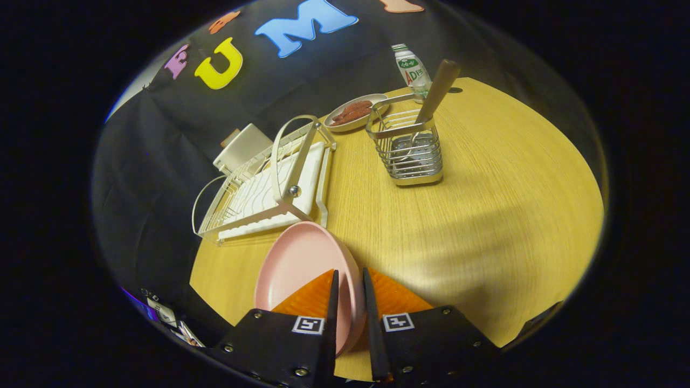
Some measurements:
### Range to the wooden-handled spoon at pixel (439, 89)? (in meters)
0.091 meters.

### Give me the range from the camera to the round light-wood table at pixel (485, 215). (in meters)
0.141 meters.

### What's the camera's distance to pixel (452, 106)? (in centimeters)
29.2 centimeters.

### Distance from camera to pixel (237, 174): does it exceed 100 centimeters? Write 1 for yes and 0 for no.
0

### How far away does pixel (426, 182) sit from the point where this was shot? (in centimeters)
21.0 centimeters.

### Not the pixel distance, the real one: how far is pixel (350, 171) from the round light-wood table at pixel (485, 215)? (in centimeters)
23.1 centimeters.

